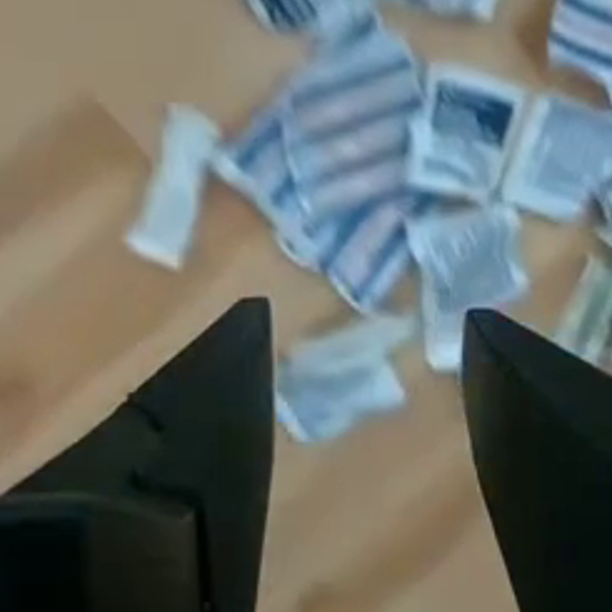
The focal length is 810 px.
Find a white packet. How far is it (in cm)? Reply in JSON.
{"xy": [166, 226], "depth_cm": 30.8}
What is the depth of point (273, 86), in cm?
30.8
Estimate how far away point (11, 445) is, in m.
0.32
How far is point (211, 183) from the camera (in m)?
0.31
